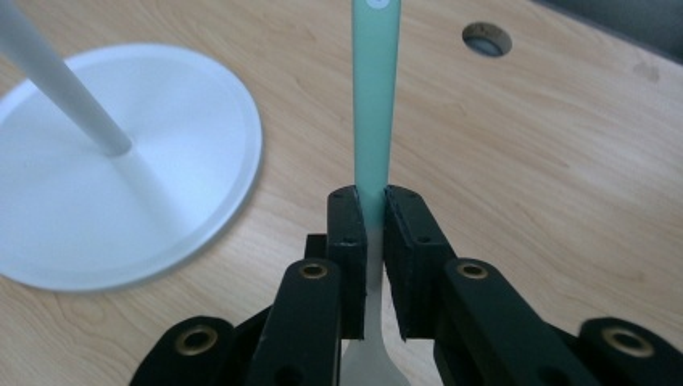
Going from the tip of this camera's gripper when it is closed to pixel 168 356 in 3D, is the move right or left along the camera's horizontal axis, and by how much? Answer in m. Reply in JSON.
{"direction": "left", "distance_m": 0.035}

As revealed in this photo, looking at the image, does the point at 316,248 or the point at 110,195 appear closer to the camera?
the point at 316,248

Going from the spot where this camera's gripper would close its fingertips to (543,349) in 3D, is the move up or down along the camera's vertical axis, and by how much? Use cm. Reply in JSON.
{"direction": "down", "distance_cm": 1.6}

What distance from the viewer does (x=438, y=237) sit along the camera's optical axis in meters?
0.078

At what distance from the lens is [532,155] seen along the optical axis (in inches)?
11.37

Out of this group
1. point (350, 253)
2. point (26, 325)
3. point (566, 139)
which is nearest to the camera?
point (350, 253)

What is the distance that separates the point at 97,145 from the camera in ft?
0.851

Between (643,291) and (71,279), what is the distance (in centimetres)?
38.1

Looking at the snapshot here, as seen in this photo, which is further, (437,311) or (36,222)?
(36,222)

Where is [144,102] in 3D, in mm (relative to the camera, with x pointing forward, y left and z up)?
(279, 158, 73)

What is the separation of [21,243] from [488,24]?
43.6 cm

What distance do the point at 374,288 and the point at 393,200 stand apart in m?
0.043

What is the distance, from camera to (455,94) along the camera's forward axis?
12.35 inches

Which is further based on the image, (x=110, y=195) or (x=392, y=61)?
(x=110, y=195)

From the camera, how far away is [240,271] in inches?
9.17

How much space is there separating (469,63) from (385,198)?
0.932 ft

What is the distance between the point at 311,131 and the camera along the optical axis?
0.942 ft

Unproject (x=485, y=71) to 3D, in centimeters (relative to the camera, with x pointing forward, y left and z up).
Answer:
(32.9, -13.6, 11.4)

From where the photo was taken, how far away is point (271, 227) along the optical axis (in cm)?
24.8

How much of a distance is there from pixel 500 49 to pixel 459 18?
0.175 feet

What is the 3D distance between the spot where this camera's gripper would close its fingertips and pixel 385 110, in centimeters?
3.7

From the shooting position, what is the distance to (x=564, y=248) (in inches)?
10.00

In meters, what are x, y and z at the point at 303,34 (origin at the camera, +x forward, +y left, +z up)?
(0.336, 0.036, 0.152)

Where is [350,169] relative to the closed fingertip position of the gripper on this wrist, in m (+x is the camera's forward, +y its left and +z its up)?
(0.160, 0.002, 0.024)

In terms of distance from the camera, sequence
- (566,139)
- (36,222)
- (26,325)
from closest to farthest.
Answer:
(26,325)
(36,222)
(566,139)

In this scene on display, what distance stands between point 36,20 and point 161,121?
0.179 meters

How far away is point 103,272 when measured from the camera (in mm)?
221
